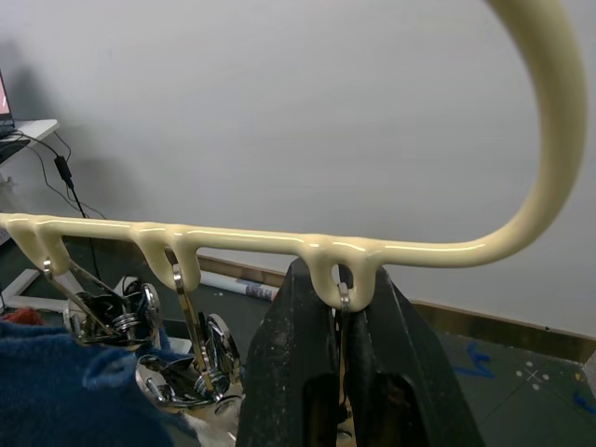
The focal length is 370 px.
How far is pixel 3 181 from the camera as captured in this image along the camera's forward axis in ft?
2.881

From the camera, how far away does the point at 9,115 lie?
0.951 meters

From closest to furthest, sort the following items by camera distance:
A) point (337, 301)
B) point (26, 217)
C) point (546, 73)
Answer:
point (546, 73)
point (337, 301)
point (26, 217)

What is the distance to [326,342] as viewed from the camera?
0.065 metres

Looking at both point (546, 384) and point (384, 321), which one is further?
point (546, 384)

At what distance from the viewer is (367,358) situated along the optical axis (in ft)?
0.211

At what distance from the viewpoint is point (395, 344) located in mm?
64

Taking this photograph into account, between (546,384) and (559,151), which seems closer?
(559,151)

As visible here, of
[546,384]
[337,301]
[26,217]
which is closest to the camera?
[337,301]

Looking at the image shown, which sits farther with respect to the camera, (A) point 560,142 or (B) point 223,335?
(B) point 223,335

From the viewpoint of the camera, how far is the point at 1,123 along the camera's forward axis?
3.126ft

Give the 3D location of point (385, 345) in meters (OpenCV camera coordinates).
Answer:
(0.015, 0.022, 0.064)

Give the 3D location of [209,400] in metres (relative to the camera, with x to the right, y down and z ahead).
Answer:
(-0.027, 0.054, 0.107)

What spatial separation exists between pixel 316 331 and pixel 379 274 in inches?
0.89

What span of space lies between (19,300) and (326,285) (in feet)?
4.881

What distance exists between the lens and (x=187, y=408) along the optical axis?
0.352 feet

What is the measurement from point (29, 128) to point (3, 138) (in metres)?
0.063

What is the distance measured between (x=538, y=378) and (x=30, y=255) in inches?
46.59

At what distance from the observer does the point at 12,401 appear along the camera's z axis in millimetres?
155

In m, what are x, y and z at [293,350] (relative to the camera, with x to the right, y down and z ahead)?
(-0.001, 0.023, 0.063)

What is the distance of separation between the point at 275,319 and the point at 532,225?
5.0 centimetres

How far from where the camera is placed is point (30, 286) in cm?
129.5
